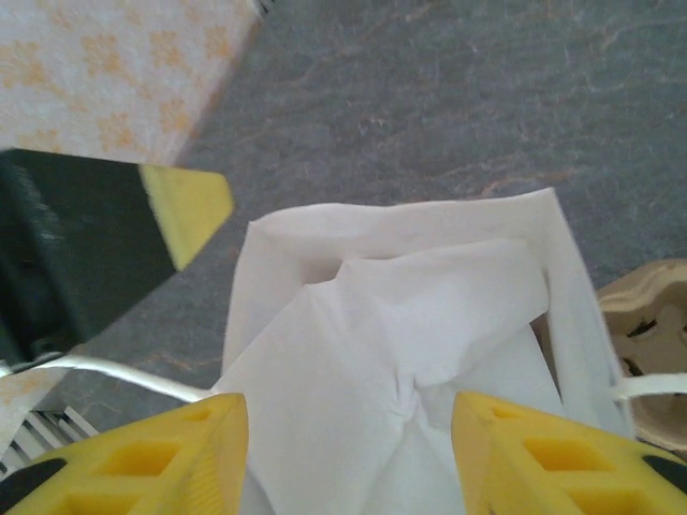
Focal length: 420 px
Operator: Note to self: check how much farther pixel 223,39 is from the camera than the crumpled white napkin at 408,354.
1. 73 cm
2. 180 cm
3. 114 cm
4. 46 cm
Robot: 4.
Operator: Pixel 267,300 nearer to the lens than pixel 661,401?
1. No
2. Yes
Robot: 2.
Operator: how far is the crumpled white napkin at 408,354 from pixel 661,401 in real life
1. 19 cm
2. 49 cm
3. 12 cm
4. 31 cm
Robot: 1.
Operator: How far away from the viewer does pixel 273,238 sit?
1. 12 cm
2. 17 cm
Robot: 2.
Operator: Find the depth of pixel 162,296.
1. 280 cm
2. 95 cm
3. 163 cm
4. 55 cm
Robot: 4.
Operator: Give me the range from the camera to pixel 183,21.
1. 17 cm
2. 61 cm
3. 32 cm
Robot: 2.
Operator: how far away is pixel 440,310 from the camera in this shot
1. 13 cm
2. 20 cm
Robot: 2.
